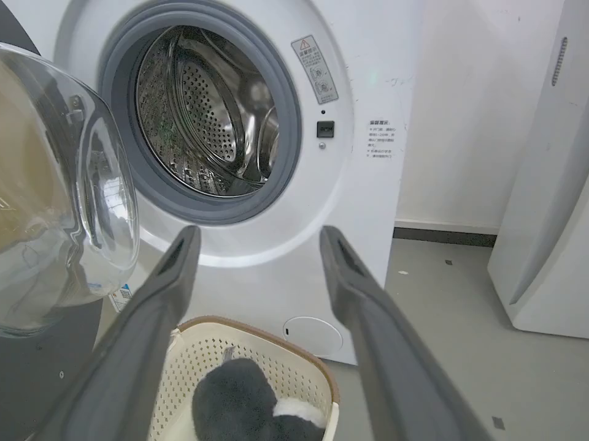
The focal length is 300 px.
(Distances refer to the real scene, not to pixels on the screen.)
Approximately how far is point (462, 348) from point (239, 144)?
71.8 centimetres

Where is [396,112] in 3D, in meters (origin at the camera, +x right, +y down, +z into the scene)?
(0.115, -0.124, 0.358)

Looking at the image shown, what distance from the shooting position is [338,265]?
0.309 ft

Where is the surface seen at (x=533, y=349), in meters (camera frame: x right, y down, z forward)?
(0.491, 0.267, 0.668)

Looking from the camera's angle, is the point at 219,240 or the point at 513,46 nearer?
the point at 219,240

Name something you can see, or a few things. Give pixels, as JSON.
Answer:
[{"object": "clear glass bowl", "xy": [3, 184]}]

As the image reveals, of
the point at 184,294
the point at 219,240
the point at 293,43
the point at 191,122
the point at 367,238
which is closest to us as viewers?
the point at 184,294

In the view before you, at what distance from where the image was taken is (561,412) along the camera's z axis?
55.4cm

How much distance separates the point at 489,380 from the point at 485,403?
2.08 inches

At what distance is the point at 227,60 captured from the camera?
0.72m

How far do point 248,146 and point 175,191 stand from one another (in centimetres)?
33.1

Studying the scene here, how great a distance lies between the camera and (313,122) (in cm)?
40.0

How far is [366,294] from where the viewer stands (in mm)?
84

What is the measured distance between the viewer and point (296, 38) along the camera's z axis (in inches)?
13.88

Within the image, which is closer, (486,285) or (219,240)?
(219,240)

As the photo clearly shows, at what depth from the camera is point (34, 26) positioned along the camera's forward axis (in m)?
0.39

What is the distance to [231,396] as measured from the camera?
1.451 ft

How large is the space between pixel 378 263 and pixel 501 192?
614mm
